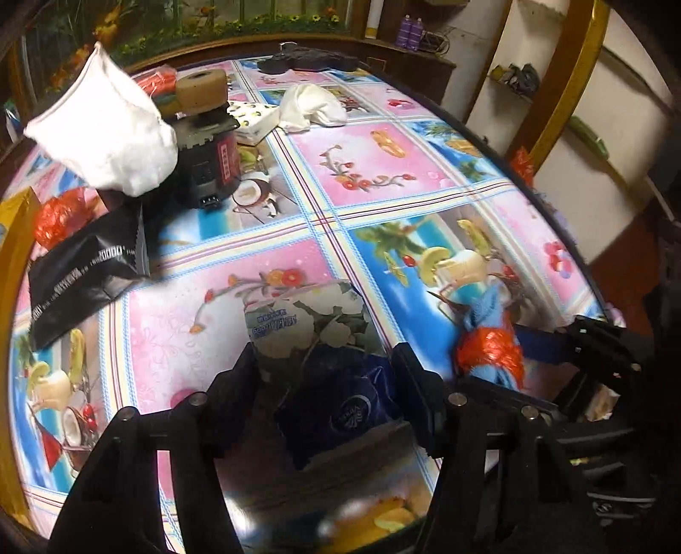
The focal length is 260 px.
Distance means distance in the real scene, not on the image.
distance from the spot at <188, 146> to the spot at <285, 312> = 122 millimeters
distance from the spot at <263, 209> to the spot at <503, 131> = 1382 millimeters
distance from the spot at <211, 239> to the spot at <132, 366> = 97 millimeters
